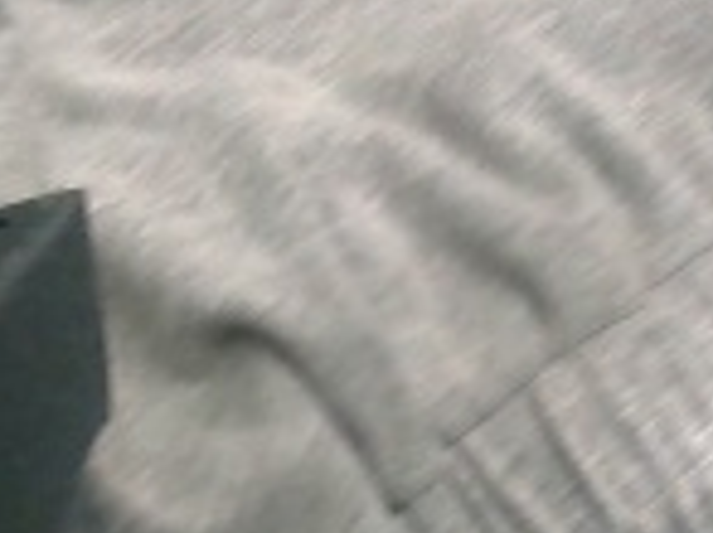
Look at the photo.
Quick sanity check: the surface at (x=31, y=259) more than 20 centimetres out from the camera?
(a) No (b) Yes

a

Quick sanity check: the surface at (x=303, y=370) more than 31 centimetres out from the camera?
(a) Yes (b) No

b

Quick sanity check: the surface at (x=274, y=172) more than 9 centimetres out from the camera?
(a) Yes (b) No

a

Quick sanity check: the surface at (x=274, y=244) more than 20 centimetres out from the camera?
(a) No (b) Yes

a

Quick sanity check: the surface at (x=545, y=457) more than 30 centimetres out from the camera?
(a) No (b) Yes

a

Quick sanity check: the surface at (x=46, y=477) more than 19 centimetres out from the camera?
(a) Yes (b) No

b

